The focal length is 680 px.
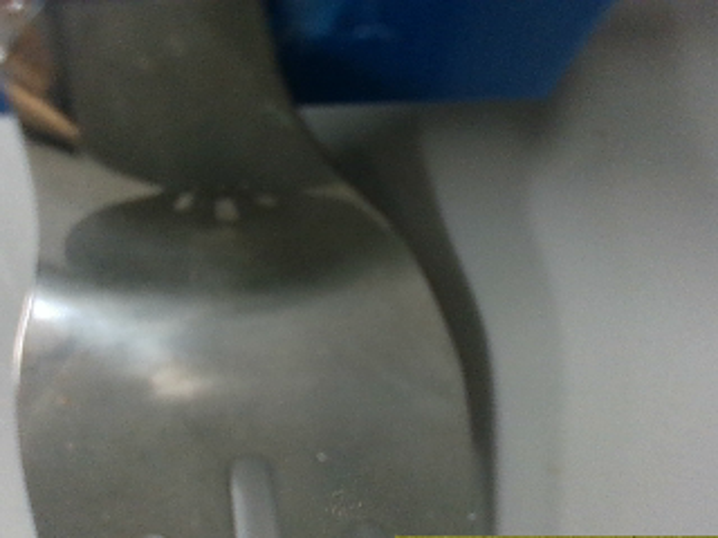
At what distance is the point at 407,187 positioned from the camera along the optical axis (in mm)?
70

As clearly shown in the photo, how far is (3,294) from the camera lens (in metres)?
0.073

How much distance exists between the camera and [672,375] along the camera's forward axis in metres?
0.075

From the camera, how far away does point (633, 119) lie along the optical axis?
0.067m

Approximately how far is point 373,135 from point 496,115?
0.040ft

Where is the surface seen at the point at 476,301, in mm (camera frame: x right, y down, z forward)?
(11, 4, 73)

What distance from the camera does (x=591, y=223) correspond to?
70 millimetres

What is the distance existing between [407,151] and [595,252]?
22 mm

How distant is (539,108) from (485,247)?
15mm

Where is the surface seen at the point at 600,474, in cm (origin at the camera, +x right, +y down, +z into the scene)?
(2.6, 2.3, 7.8)

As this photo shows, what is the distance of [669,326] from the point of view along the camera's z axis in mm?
73

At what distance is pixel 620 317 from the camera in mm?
73

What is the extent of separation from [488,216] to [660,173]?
17 mm

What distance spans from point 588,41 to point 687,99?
0.44 inches

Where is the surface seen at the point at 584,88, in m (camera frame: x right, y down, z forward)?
(0.021, -0.017, 0.067)

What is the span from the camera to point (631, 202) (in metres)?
0.069

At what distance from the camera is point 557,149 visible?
0.224ft
